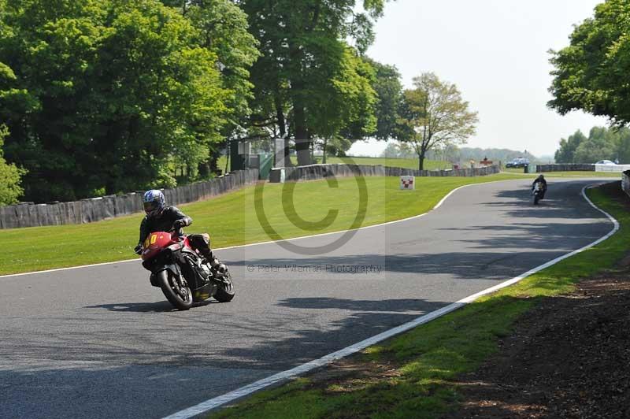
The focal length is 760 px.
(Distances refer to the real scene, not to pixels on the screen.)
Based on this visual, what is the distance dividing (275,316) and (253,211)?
28.7 meters

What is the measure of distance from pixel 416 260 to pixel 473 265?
1483 millimetres

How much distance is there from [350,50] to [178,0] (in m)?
17.4

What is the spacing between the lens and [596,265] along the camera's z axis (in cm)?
1592

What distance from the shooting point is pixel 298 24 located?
61781mm

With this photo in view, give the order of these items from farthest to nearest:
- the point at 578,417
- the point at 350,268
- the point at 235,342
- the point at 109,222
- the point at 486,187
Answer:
1. the point at 486,187
2. the point at 109,222
3. the point at 350,268
4. the point at 235,342
5. the point at 578,417

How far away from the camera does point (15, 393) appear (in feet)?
21.6

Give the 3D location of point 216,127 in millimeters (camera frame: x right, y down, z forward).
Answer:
(-7018, -5788, 54094)

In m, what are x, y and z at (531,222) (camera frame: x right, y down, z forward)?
(8.47, 0.51, 29.84)

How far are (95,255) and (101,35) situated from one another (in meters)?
30.7

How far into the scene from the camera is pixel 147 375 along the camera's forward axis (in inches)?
285

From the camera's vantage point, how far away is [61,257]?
786 inches

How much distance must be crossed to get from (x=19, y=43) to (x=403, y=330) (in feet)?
140

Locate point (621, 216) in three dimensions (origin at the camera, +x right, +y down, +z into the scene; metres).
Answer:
(12.92, 0.32, 32.09)

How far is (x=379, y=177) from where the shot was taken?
2547 inches

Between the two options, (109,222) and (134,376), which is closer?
(134,376)

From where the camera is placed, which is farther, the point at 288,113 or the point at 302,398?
the point at 288,113

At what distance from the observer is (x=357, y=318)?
410 inches

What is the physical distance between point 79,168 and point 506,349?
1712 inches

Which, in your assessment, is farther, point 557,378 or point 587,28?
point 587,28

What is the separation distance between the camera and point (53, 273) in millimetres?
15930

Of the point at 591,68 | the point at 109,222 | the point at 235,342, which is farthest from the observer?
the point at 591,68

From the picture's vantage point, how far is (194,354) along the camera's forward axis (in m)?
8.16
